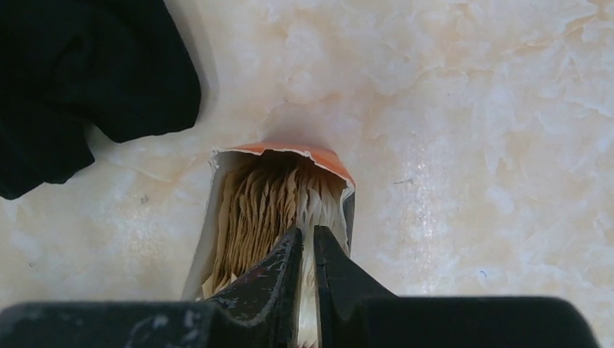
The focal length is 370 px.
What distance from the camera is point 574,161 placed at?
260 millimetres

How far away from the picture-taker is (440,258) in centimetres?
27.2

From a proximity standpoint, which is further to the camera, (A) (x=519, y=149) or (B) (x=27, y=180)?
(A) (x=519, y=149)

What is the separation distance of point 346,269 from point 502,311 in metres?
0.07

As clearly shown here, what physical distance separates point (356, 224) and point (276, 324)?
0.20m

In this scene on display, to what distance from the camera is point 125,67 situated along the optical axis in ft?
0.73

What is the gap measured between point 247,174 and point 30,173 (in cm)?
15.0

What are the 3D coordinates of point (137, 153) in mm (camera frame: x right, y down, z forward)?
(-120, -15, 268)

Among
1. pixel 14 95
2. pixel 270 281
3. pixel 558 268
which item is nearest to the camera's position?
pixel 270 281

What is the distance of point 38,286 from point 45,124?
14.0cm

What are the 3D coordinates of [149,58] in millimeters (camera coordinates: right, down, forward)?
(-95, -70, 228)

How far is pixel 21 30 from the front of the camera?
0.668ft

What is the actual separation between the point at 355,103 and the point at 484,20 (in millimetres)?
104

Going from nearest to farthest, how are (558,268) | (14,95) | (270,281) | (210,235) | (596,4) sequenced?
1. (270,281)
2. (210,235)
3. (14,95)
4. (596,4)
5. (558,268)

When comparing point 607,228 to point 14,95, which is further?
point 607,228

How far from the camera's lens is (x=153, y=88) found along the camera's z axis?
0.23 metres

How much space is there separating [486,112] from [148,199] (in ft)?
0.82

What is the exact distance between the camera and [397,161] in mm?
264

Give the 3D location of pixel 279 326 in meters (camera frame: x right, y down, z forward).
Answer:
(-0.006, 0.034, 0.083)

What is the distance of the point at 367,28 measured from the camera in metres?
0.25

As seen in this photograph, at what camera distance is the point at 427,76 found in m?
0.26

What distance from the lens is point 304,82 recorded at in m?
0.26

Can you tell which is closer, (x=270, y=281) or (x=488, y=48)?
(x=270, y=281)
